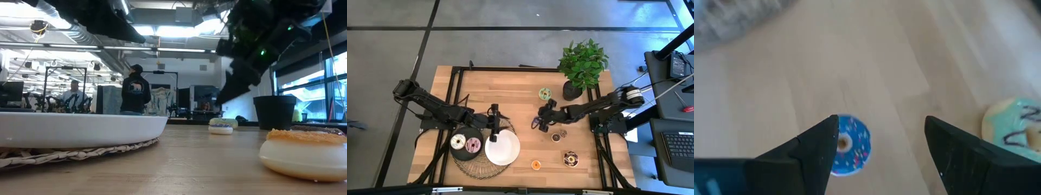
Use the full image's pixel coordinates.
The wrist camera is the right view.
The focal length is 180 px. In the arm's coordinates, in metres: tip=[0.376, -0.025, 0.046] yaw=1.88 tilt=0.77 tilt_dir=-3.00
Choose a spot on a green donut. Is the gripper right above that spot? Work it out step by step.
Green donut: at (1013, 127)
Where the gripper would land: (871, 138)
Gap right in the picture ≈ 0.136 m
Gap up in the picture ≈ 0.013 m
Picture right, in the arm's axes = (cos(yaw), sin(yaw)) = (cos(1.88), sin(1.88)) = (-0.304, 0.953)
Picture up, in the arm's axes = (-sin(yaw), cos(yaw)) = (-0.953, -0.304)
Move = gap right × picture right + gap up × picture up = 0.136 × (-0.304, 0.953) + 0.013 × (-0.953, -0.304) = (-0.054, 0.126) m
New position = tip + move = (0.376, -0.025) + (-0.054, 0.126) = (0.322, 0.101) m
Distance to move = √((-0.054)² + 0.126²) = 0.137 m
Lined up (within 0.02 m)? 0.137 ≥ 0.02, so no
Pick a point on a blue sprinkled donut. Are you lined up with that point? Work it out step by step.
Blue sprinkled donut: at (848, 144)
Where the gripper would land: (871, 138)
Gap right in the picture ≈ -0.019 m
Gap up in the picture ≈ -0.006 m
Picture right, in the arm's axes = (cos(yaw), sin(yaw)) = (cos(1.88), sin(1.88)) = (-0.304, 0.953)
Picture up, in the arm's axes = (-sin(yaw), cos(yaw)) = (-0.953, -0.304)
Move = gap right × picture right + gap up × picture up = -0.019 × (-0.304, 0.953) + (-0.006) × (-0.953, -0.304) = (0.011, -0.016) m
New position = tip + move = (0.376, -0.025) + (0.011, -0.016) = (0.387, -0.041) m
Distance to move = √(0.011² + (-0.016)²) = 0.019 m
Lined up (within 0.02 m)? 0.019 < 0.02, so yes
